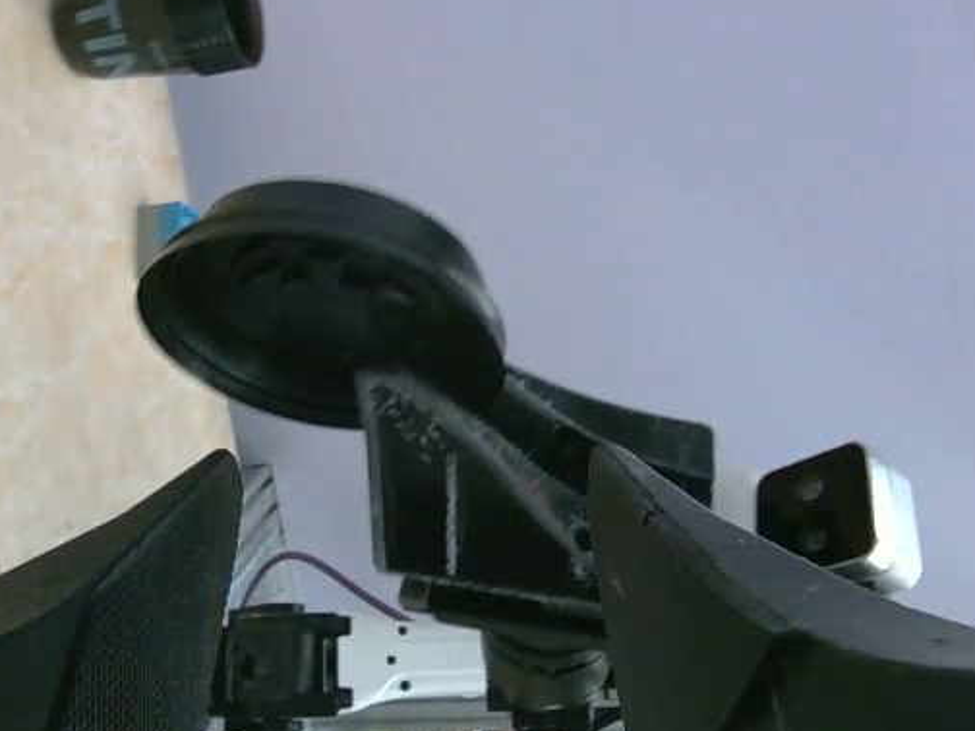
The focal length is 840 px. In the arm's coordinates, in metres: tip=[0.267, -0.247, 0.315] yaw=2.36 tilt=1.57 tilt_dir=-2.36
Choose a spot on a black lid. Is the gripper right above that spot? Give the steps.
Black lid: at (312, 287)
Where the gripper would land: left of the picture
Offset right in the picture ~ 0.007 m
Offset up in the picture ~ 0.057 m
Picture right, in the arm's axes = (cos(yaw), sin(yaw)) = (cos(2.36), sin(2.36)) = (-0.710, 0.704)
Picture up, in the arm's axes = (-sin(yaw), cos(yaw)) = (-0.704, -0.710)
Move = offset right * picture right + offset up * picture up = 0.007 * (-0.710, 0.704) + 0.057 * (-0.704, -0.710) = (-0.045, -0.036) m
Target = tip + move = (0.267, -0.247) + (-0.045, -0.036) = (0.222, -0.283) m
Distance to move = sqrt((-0.045)**2 + (-0.036)**2) = 0.058 m
Lined up (within 0.02 m)? 0.058 >= 0.02, so no
